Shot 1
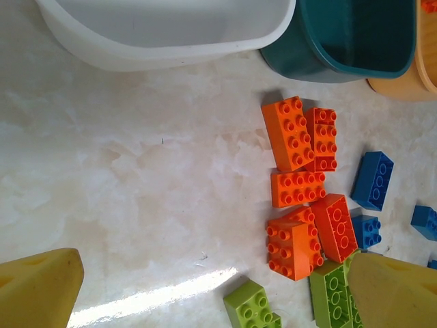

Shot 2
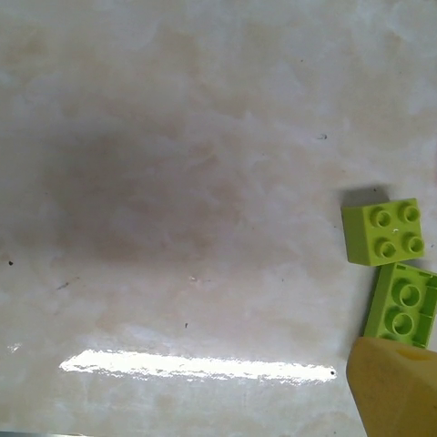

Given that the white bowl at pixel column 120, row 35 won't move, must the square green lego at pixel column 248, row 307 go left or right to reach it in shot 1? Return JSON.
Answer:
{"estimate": "left"}
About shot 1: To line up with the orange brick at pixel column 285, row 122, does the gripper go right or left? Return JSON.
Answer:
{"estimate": "right"}
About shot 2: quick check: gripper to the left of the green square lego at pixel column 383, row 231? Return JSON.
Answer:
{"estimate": true}
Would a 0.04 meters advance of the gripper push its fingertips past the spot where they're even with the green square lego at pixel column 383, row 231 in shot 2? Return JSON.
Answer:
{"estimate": false}
